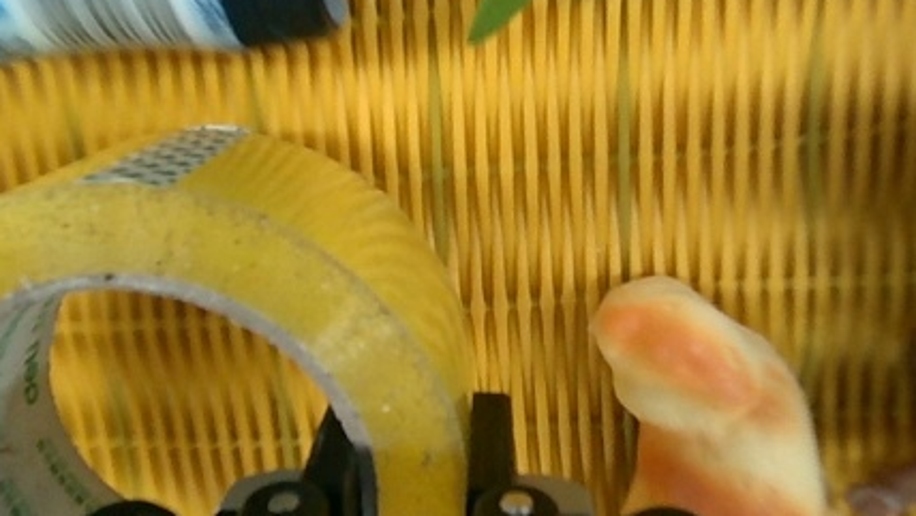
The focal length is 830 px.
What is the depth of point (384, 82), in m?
0.192
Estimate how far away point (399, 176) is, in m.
0.196
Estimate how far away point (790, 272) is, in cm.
20.0
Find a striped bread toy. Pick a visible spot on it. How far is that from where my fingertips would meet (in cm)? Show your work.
Where the fingertips would meet: at (425, 444), depth ≈ 16.4 cm
Striped bread toy: at (711, 420), depth ≈ 17.6 cm
Forward = object depth - fingertip depth = 17.6 - 16.4 = 1.2 cm
Right of the fingertips ≈ 6.0 cm
Down from the fingertips ≈ 0.0 cm
Straight-line distance = √(forward² + right² + down²) = √(1.2² + 6.0² + 0.0²) = 6.1 cm
